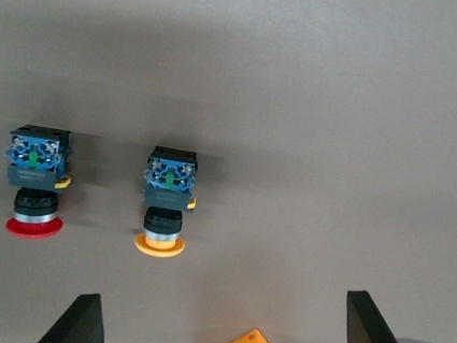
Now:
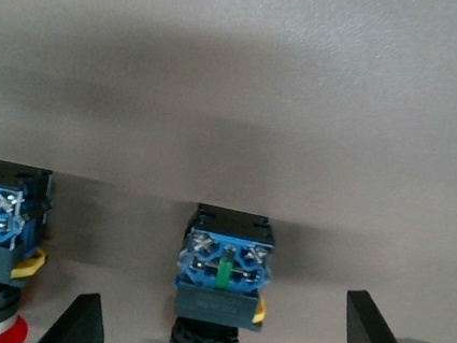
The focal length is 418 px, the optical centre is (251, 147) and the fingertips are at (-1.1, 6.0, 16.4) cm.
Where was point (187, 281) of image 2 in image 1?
[150, 186]
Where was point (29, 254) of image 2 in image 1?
[62, 177]
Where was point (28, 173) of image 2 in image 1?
[58, 132]
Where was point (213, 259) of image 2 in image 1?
[163, 173]
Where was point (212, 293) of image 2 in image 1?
[163, 191]
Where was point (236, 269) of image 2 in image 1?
[176, 178]
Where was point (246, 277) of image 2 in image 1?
[182, 182]
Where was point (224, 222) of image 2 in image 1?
[168, 153]
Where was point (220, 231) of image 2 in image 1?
[166, 157]
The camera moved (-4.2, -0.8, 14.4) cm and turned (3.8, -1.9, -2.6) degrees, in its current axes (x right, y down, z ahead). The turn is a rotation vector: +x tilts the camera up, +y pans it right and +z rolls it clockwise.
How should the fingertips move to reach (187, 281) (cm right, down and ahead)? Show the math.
In image 1: (150, 186)
Lens distortion: small
Without the rotation = (150, 186) rotated by (-3.8, 1.9, 2.6) degrees = (162, 209)
Shift in y = 209 - 281 = -72 px
Pixels from centre = 209 - 147 = 62 px
Depth = (focal length · move down - pixels from centre · move ahead) / shift = (418 · (-0.8) - 62 · 14.4) / (-72) = (-334.4 - 892.8) / (-72) = -1227.2 / (-72) = 17.0 cm
Right of the camera = (x - centre x) · depth / focal length = (187 - 251) · 17.0 / 418 = -2.6 cm
Down from the camera = (y - centre y) · depth / focal length = (281 - 147) · 17.0 / 418 = 5.4 cm
Offset = (right, down, depth) - fingertips = (-2.6, 5.4, 17.0) - (-1.1, 6.0, 16.4) = (-1.5, -0.6, 0.6) cm
Between the fingers? maybe
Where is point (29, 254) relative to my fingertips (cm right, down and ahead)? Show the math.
In image 1: (62, 177)
Lens distortion: small
Without the rotation = (62, 177) rotated by (-3.8, 1.9, 2.6) degrees = (76, 196)
Shift in y = 196 - 254 = -58 px
Pixels from centre = 196 - 147 = 49 px
Depth = (focal length · move down - pixels from centre · move ahead) / shift = (418 · (-0.8) - 49 · 14.4) / (-58) = (-334.4 - 705.6) / (-58) = -1040 / (-58) = 17.9 cm
Right of the camera = (x - centre x) · depth / focal length = (29 - 251) · 17.9 / 418 = -9.5 cm
Down from the camera = (y - centre y) · depth / focal length = (254 - 147) · 17.9 / 418 = 4.6 cm
Offset = (right, down, depth) - fingertips = (-9.5, 4.6, 17.9) - (-1.1, 6.0, 16.4) = (-8.4, -1.4, 1.5) cm
Between the fingers? no
